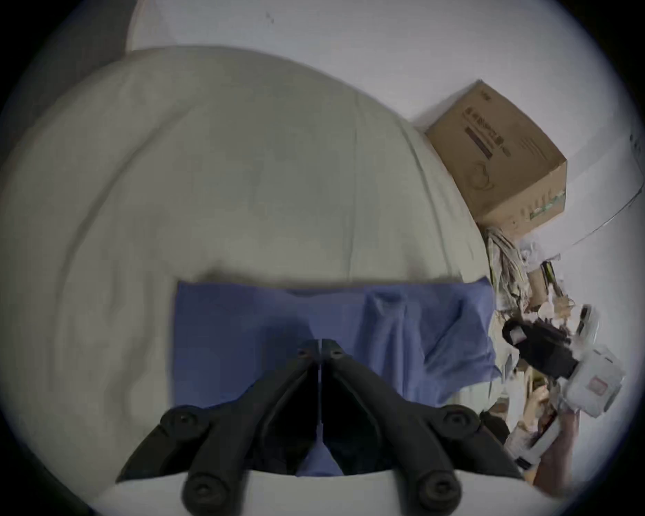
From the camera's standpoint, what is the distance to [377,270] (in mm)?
212

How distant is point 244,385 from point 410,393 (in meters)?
0.163

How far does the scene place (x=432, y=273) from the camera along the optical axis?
10.68 inches

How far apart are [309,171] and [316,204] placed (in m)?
0.051

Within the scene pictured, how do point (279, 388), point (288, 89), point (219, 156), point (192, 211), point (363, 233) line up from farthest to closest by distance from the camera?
point (288, 89)
point (363, 233)
point (219, 156)
point (192, 211)
point (279, 388)

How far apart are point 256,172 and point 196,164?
0.210ft

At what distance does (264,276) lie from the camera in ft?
0.488

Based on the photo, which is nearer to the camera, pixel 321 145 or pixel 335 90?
pixel 321 145

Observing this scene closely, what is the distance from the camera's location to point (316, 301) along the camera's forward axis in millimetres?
154

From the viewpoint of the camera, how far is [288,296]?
14.5cm

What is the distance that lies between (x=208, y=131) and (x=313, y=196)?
0.513 ft

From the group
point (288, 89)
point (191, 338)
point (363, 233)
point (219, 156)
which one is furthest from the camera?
point (288, 89)

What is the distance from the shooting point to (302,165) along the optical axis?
0.226m

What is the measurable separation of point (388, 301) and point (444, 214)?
13.60 inches

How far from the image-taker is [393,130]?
1.705 feet

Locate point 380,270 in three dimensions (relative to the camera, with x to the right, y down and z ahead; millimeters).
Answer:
(65, 14, 214)

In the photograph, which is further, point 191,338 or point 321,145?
point 321,145

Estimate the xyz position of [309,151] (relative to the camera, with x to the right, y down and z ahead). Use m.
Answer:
(-0.018, -0.148, 0.246)

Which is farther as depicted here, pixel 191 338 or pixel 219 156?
pixel 219 156

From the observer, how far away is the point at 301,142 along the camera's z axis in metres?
0.248

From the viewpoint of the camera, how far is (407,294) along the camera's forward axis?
0.207 metres

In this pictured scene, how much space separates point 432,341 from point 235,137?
345 millimetres

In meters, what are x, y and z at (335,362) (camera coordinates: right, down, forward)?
(0.006, 0.047, 0.080)
